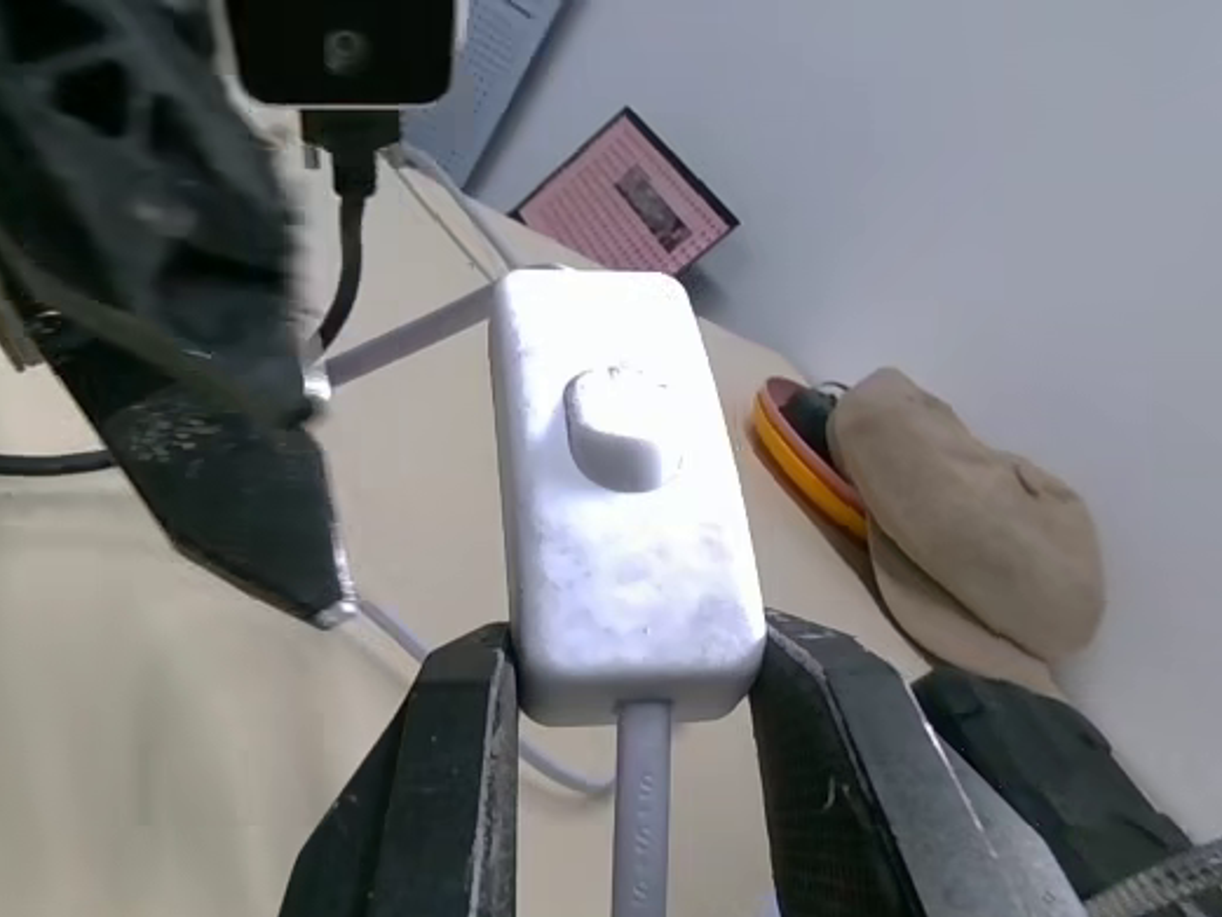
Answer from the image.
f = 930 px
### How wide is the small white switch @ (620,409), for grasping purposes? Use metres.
0.012 metres

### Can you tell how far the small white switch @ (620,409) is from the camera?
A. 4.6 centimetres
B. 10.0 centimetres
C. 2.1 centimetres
B.

